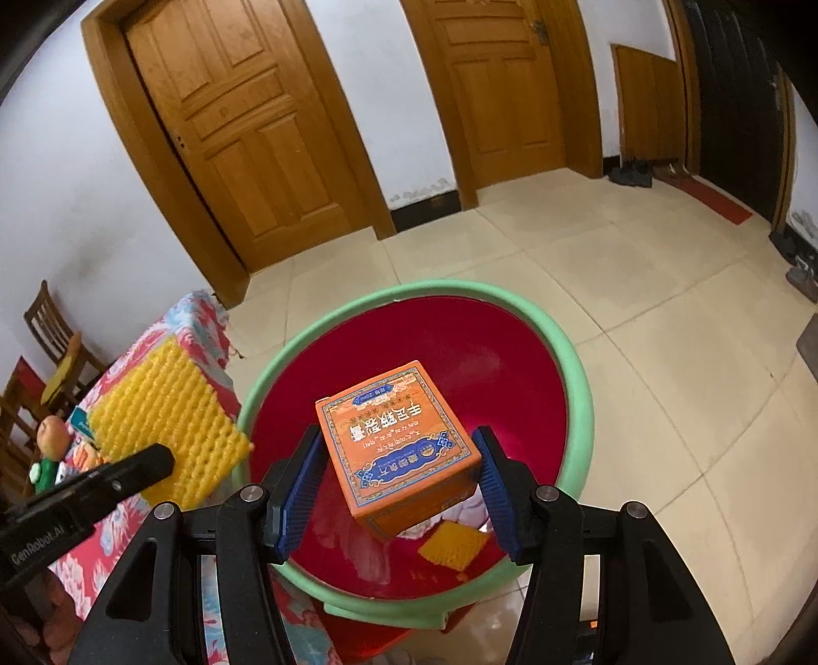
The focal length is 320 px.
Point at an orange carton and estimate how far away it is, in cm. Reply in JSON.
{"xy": [396, 443], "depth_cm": 9.8}
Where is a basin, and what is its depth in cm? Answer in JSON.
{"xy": [562, 358], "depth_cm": 15.7}
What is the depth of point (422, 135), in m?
1.158
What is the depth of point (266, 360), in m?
1.138
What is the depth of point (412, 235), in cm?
142.1
